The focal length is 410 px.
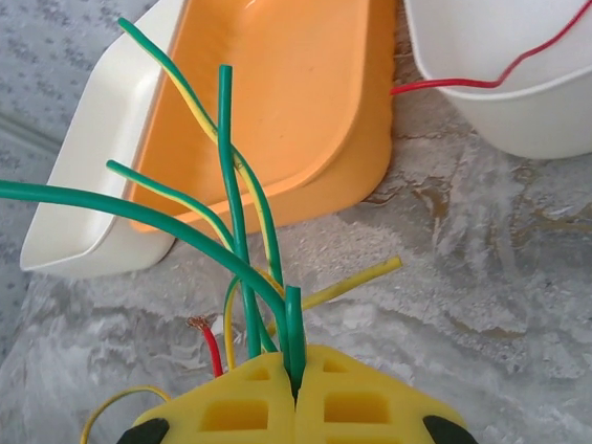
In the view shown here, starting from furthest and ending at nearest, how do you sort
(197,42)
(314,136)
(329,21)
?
(197,42) > (329,21) > (314,136)

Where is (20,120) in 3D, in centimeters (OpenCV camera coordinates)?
(-54.4, -20.0, 78.9)

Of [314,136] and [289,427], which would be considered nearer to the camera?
[289,427]

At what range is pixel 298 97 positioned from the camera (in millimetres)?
374

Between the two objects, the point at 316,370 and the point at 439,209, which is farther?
the point at 439,209

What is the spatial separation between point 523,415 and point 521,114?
132 millimetres

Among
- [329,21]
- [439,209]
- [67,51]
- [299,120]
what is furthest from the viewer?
[67,51]

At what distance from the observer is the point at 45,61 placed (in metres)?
0.654

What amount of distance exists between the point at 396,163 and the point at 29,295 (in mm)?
662

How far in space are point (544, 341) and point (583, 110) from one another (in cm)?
10.3

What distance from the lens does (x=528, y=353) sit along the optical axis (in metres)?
0.191

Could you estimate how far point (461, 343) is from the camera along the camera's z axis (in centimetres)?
21.2

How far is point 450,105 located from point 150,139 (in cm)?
27.4

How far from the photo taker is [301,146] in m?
0.347

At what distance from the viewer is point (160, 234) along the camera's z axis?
406 mm

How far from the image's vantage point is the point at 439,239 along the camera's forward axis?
0.241 meters

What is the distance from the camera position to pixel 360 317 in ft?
0.839

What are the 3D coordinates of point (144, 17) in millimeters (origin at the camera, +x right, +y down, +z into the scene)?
(-210, -282, 553)

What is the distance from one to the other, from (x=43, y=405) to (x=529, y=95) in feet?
1.921

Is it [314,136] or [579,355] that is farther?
[314,136]

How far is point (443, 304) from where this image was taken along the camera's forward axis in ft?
0.740

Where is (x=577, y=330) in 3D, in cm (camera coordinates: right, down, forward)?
(12.5, 4.8, 18.2)

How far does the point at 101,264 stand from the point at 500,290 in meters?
0.372
